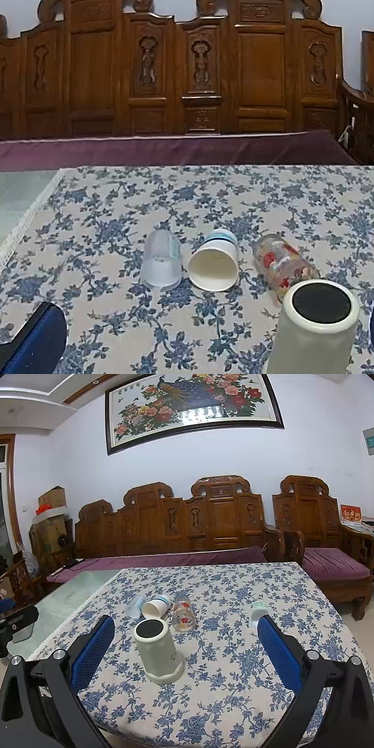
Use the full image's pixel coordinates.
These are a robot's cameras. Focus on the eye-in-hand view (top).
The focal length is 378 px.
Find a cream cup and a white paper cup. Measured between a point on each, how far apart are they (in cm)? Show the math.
Cream cup: at (311, 350), depth ≈ 29.4 cm
White paper cup: at (213, 261), depth ≈ 51.2 cm
Difference across the image ≈ 9.5 cm
Depth difference = 51.2 - 29.4 = 21.8 cm
Total distance = sqrt(difference across the image^2 + depth difference^2) = sqrt(9.5^2 + 21.8^2) = 23.8 cm
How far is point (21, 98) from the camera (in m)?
1.501
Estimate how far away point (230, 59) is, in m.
1.484
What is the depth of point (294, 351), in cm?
30.5
